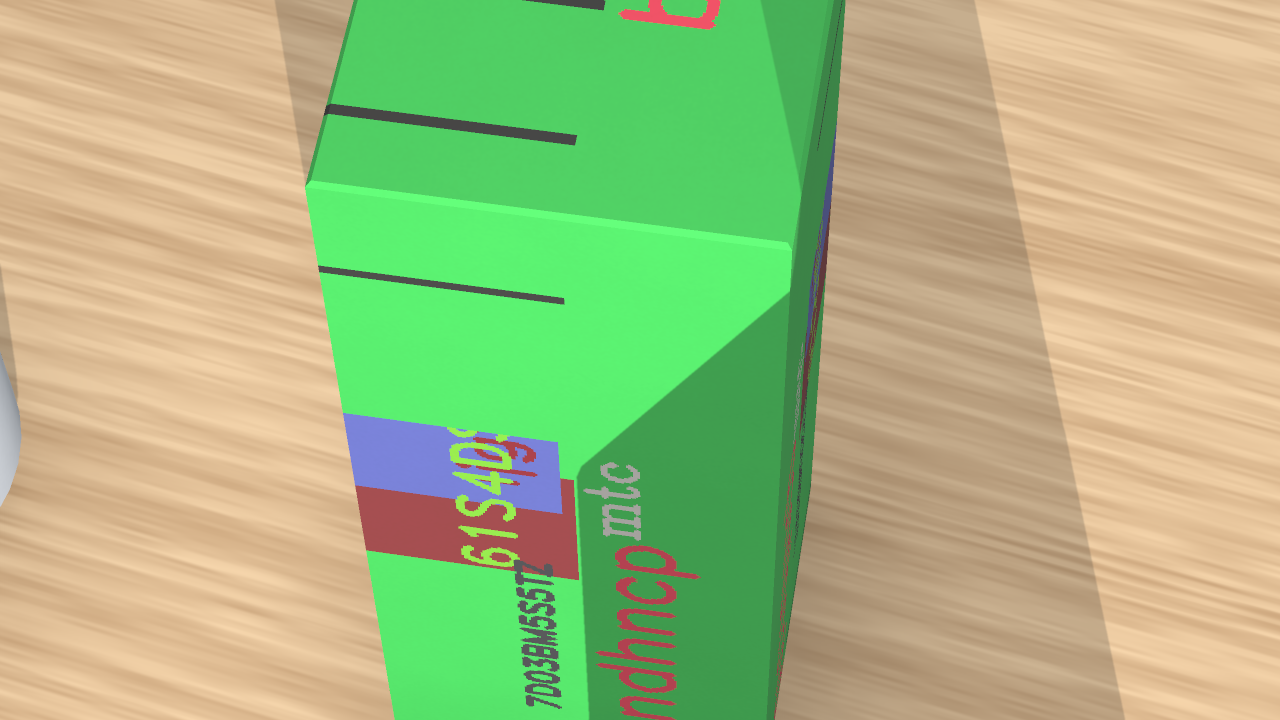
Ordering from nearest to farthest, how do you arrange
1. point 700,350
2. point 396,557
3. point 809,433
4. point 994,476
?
point 700,350 < point 396,557 < point 809,433 < point 994,476

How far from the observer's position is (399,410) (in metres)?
0.526

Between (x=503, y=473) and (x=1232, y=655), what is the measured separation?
0.598 feet

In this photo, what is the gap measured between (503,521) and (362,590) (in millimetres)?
113

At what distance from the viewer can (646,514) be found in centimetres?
54.2

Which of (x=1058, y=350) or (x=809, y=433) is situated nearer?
(x=809, y=433)

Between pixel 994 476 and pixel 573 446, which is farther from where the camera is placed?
pixel 994 476

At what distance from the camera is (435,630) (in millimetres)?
592

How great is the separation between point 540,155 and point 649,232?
0.020m

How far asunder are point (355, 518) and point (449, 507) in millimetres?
119

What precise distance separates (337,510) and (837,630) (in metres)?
0.104

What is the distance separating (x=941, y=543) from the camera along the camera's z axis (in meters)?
0.663

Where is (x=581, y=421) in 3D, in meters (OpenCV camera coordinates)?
(-0.009, 0.010, 0.520)

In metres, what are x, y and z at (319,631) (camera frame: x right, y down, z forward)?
(-0.064, 0.054, 0.654)

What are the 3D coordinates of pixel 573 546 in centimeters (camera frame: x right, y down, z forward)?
(-1.1, 3.1, 55.6)

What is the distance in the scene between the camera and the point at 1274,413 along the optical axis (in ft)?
2.224

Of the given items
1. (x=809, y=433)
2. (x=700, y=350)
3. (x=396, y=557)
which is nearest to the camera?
(x=700, y=350)

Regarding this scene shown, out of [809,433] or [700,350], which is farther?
[809,433]

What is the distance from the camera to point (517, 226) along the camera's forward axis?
475 millimetres

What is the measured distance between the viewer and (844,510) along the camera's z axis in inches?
26.26

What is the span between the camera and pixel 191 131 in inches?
28.25

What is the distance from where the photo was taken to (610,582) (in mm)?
565
